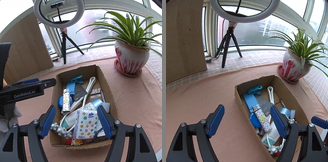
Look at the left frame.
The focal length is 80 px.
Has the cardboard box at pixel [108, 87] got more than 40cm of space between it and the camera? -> nope
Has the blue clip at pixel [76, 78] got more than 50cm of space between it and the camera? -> nope
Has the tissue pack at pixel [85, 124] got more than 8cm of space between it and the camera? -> yep
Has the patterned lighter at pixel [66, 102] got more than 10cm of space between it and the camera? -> yep
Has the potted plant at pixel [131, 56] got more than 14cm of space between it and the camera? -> yep
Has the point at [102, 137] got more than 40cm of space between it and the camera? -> nope
